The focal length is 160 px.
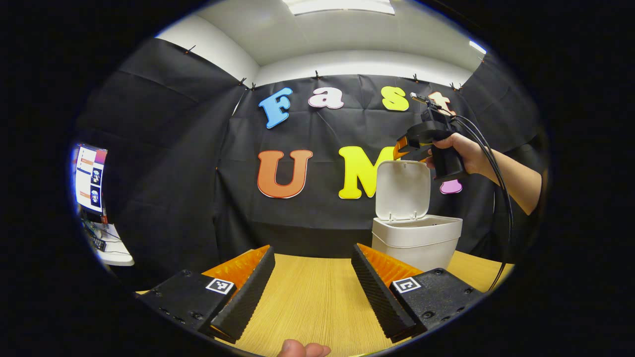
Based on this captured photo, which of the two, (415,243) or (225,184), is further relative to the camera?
(225,184)

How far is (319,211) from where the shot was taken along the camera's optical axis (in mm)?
696

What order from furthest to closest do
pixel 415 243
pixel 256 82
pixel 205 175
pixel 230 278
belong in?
pixel 256 82, pixel 205 175, pixel 415 243, pixel 230 278

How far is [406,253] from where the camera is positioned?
0.719 feet

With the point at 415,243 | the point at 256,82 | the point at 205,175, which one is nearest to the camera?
the point at 415,243

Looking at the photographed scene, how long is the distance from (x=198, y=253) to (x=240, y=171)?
544 millimetres

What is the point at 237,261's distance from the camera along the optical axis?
10.4 centimetres

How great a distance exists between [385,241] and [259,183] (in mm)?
665

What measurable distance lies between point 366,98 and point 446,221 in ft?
2.87

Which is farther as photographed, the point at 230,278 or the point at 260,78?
the point at 260,78

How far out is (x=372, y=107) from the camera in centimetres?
80.1

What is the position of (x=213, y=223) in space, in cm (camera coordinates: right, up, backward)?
(-53.1, -24.4, -67.7)

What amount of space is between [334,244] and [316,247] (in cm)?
8.2

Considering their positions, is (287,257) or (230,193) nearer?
(287,257)

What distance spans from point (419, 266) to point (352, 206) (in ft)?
1.59

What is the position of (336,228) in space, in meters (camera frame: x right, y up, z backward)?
(0.093, -0.231, -0.659)

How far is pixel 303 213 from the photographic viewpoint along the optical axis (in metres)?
0.70

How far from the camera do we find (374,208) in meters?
0.67

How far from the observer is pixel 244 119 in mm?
867

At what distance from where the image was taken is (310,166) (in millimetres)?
766

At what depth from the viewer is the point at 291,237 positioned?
2.227ft

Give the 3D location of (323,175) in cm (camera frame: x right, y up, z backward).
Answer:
(3.7, 3.7, -74.8)

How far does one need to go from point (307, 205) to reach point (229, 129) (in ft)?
2.29
